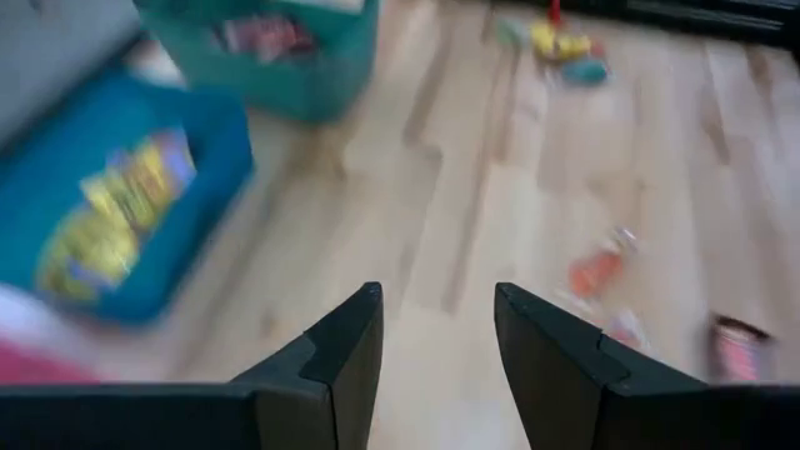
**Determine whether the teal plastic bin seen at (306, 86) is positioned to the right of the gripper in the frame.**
no

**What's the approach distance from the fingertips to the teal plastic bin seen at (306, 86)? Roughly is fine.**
Approximately 10 in.

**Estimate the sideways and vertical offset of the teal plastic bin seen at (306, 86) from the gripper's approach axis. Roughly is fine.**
4 in to the left, 2 in up.

